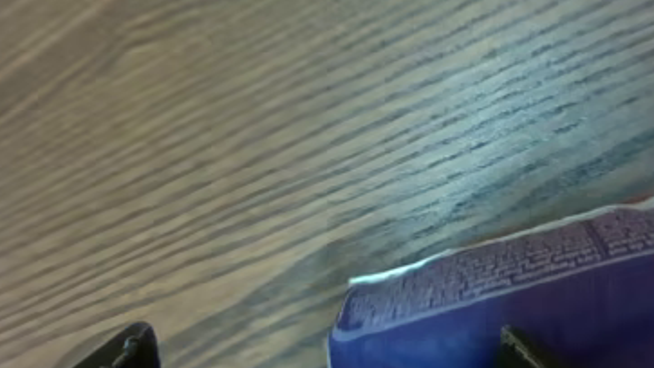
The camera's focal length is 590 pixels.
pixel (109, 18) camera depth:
0.197 m.
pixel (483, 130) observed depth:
0.154 m.
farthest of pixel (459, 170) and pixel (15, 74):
Pixel (15, 74).
